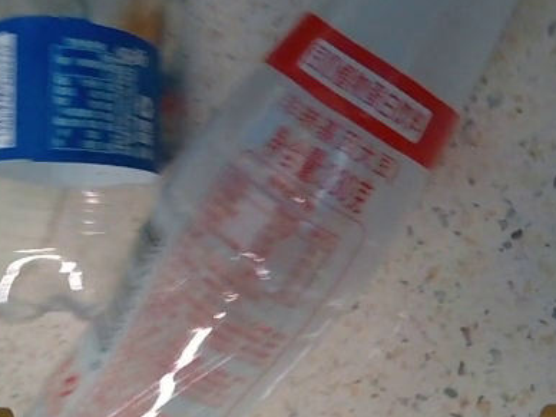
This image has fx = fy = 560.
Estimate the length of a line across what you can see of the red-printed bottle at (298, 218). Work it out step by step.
Real span: about 5.1 cm
Endpoints: (193, 142), (372, 273)
Apparent span = sqrt((372 - 193)^2 + (273 - 142)^2) = 222 px
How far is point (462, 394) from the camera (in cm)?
14.1
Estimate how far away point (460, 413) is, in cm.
14.1
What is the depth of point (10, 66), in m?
0.16
